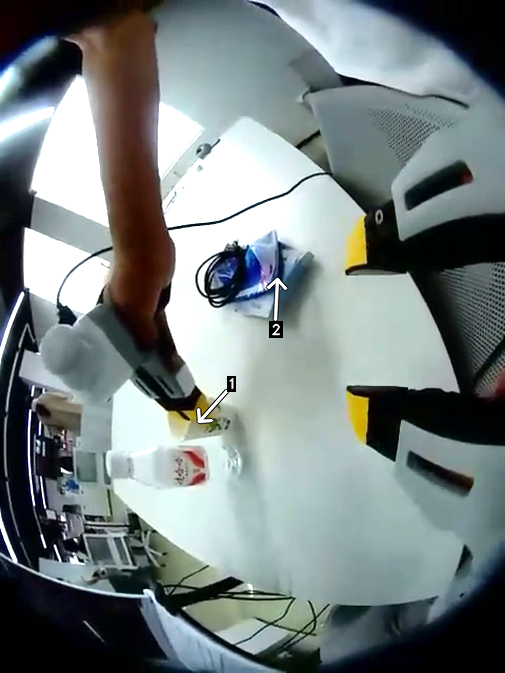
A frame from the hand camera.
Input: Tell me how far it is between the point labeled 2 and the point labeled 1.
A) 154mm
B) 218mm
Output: B
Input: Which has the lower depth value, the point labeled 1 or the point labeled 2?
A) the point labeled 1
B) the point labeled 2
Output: A
